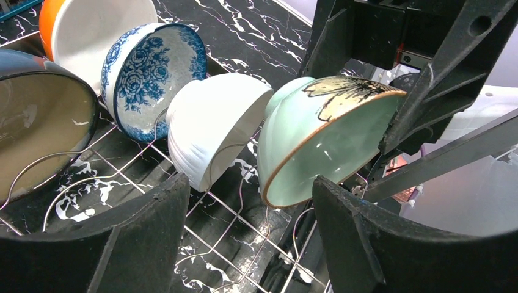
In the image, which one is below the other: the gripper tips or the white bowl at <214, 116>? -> The gripper tips
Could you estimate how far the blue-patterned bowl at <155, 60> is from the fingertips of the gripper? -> Roughly 20.2 cm
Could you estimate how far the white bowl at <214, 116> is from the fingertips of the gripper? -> Roughly 6.9 cm
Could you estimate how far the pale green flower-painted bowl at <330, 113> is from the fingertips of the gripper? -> Roughly 5.7 cm
